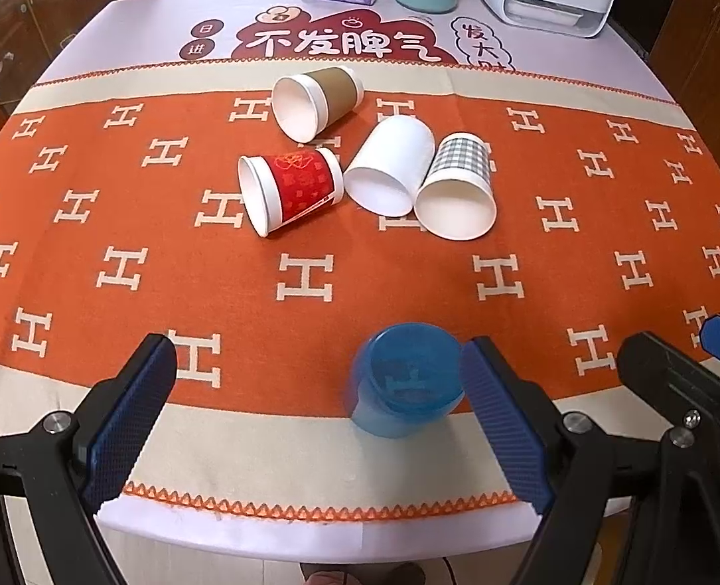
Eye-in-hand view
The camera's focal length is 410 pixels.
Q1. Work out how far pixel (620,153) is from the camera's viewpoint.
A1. Roughly 45.8 cm.

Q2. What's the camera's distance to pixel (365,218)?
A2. About 38.4 cm from the camera.

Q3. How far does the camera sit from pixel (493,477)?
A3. 28.9 cm or so.

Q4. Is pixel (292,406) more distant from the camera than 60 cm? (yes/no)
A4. no

